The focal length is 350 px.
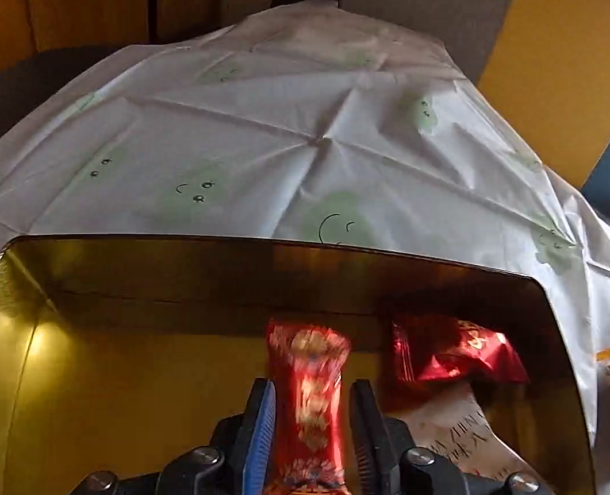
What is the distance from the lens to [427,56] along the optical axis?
0.50m

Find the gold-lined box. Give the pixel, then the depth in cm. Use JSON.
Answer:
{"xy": [89, 410], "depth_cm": 13.1}

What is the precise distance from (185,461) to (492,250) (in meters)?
0.23

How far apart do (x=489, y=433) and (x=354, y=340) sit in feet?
0.27

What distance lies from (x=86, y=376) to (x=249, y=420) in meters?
0.11

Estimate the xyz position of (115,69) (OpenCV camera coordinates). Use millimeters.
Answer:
(-220, -218, 335)

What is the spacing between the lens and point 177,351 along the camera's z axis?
0.16 m

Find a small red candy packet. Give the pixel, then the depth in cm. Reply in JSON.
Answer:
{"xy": [307, 410], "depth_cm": 10.1}

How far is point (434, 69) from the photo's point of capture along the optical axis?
43.5 centimetres

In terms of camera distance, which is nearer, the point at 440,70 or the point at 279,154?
the point at 279,154

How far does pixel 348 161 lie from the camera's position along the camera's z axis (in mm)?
258

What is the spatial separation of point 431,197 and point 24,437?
297 millimetres

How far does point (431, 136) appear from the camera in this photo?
29.3 cm

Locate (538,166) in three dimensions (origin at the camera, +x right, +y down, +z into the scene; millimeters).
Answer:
(268, -104, 338)

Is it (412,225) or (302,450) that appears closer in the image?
(302,450)

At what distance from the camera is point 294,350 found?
0.12 meters

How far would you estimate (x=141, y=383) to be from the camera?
0.14m

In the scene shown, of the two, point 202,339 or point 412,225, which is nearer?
point 202,339

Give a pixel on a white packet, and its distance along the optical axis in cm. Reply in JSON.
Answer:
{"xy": [457, 434], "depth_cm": 12.6}

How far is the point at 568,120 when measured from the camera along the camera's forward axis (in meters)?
0.64
